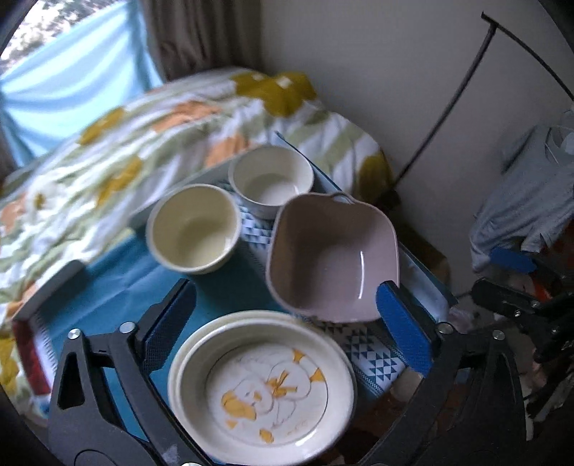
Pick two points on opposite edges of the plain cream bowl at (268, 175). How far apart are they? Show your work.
Actual span ≈ 10.6 cm
Edge pixels: (241, 198), (300, 153)
Span in the image = √((300 - 241)² + (198 - 153)²) = 74 px
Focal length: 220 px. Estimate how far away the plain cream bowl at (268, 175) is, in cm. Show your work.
Depth = focal length · actual span / span in the image = 220 · 10.6 / 74 = 31.5 cm
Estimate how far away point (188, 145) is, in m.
0.593
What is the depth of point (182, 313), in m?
0.089
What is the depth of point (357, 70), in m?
0.741
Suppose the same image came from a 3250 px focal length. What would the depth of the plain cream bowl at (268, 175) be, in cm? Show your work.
Depth = focal length · actual span / span in the image = 3250 · 10.6 / 74 = 465.5 cm
